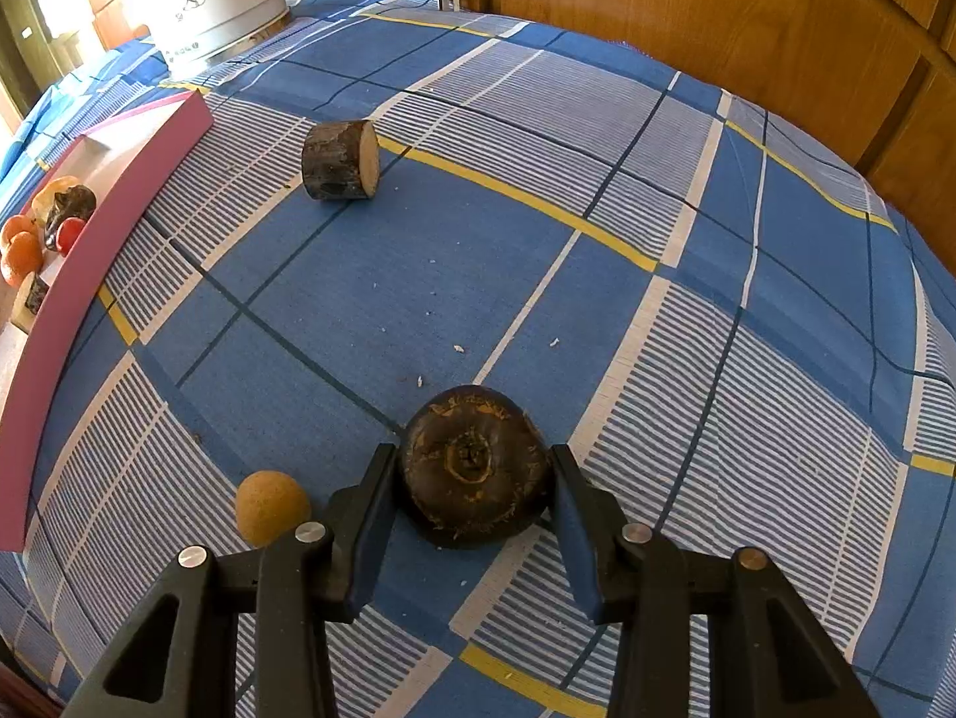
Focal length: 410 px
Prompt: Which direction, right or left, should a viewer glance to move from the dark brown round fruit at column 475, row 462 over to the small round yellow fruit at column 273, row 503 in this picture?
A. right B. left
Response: B

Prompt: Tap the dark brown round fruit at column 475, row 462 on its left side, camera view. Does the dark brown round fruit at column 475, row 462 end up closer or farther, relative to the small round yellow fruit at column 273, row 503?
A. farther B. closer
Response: A

